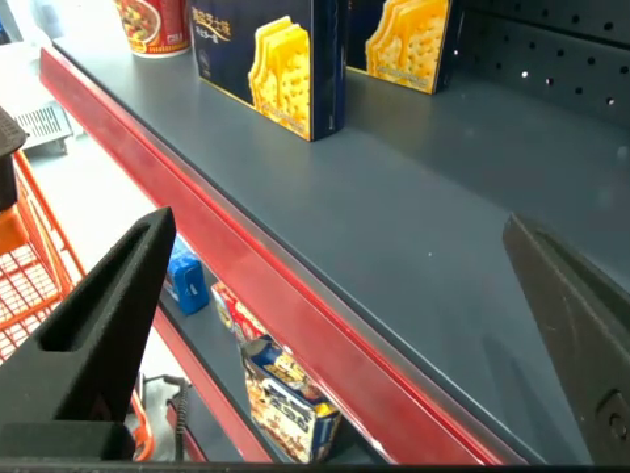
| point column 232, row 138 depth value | 33.4 cm |
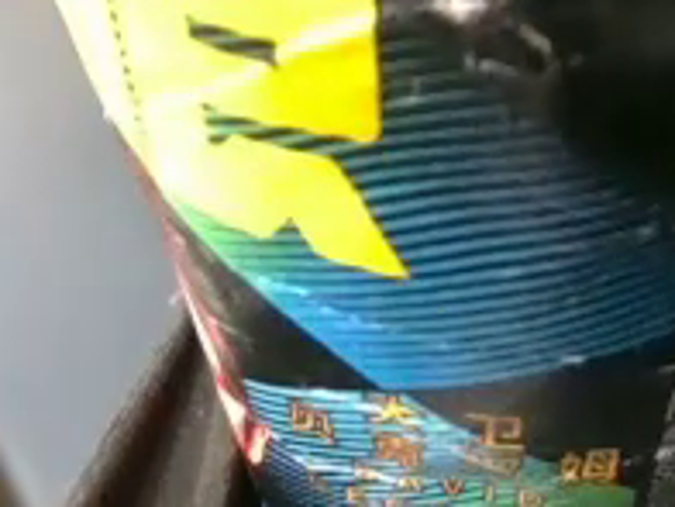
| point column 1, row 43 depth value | 39.2 cm |
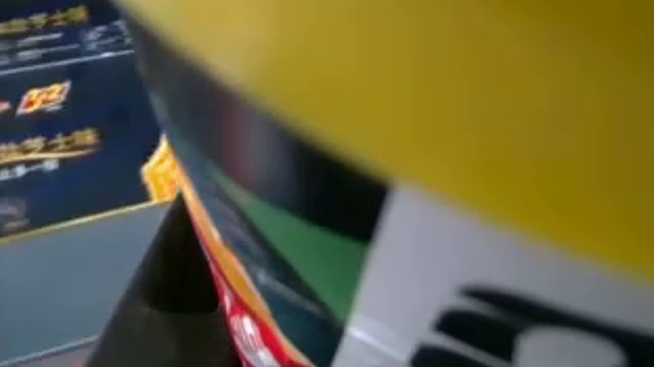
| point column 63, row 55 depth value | 30.5 cm |
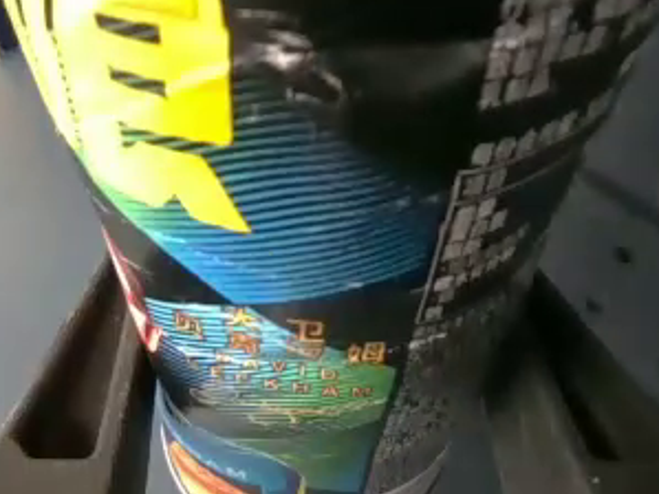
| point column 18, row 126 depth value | 30.4 cm |
